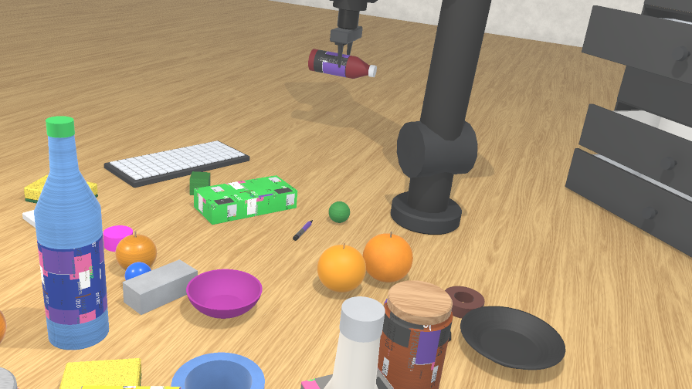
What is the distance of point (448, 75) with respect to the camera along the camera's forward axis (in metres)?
1.106

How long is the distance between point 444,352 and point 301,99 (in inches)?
55.41

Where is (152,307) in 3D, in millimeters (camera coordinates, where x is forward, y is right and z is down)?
(895, -282, 165)

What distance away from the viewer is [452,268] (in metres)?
1.097

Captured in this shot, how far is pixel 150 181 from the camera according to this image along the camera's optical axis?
1299 mm

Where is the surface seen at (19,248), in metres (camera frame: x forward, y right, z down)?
(1.018, -0.541, 0.089)

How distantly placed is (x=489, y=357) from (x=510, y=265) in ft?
1.065

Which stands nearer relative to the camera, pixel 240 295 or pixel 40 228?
pixel 40 228

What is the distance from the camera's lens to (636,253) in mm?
1226

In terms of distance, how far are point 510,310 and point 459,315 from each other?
80 millimetres

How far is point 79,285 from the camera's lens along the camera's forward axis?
30.24 inches

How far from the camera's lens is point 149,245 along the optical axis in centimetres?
97.1

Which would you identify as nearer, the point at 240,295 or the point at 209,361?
the point at 209,361

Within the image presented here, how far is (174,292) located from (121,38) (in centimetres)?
205.1

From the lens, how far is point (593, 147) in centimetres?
143.2

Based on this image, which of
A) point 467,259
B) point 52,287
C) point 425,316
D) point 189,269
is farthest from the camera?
point 467,259

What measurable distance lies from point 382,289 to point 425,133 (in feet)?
1.031

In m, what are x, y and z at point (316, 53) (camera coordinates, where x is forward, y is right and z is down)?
(1.580, -0.076, -0.362)

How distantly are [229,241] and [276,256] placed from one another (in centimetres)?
9.7

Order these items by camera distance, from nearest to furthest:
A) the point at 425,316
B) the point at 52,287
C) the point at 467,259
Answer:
1. the point at 425,316
2. the point at 52,287
3. the point at 467,259

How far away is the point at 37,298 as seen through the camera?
89.7 cm

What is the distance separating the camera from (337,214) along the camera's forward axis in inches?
47.12
